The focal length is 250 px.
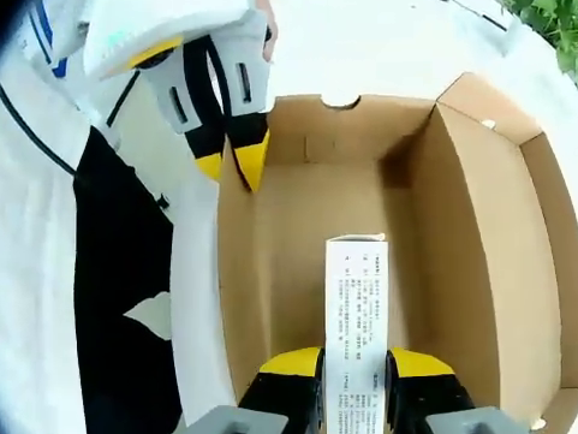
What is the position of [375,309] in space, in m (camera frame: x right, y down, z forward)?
(0.037, 0.040, 0.100)

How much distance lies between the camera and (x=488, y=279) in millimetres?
114

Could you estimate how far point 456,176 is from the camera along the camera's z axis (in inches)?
5.79

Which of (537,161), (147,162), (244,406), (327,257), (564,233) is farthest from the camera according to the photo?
(147,162)

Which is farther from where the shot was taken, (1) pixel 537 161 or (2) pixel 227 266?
(1) pixel 537 161

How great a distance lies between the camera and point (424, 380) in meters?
0.064

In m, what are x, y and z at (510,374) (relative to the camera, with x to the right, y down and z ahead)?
(0.140, 0.105, 0.094)

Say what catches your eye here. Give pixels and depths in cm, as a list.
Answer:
- open shoe box [482, 268]: 12.0 cm

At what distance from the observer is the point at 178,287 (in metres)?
0.217

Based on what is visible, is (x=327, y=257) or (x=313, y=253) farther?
(x=313, y=253)

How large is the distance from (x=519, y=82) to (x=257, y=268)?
2.132ft

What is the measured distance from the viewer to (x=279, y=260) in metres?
0.215

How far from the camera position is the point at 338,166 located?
24.5 centimetres

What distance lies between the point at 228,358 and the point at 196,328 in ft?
0.352

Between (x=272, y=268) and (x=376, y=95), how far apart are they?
6.34 inches

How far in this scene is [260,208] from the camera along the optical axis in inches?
9.14

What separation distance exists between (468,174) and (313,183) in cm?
13.9

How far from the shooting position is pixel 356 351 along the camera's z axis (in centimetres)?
9.7
